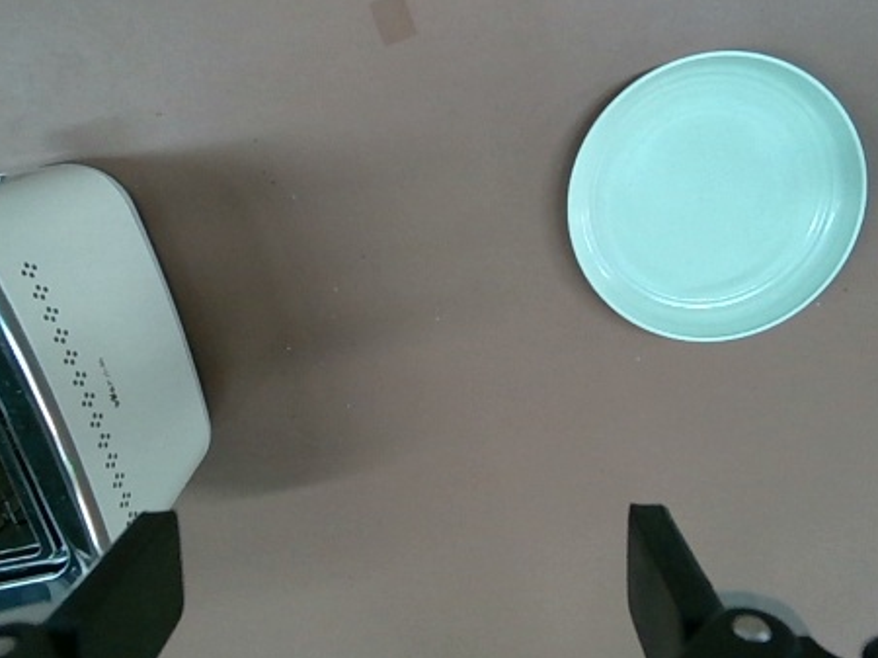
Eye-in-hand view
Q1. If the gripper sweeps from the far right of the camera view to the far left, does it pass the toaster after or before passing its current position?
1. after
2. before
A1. 1

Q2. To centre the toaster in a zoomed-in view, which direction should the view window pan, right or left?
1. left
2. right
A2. 1

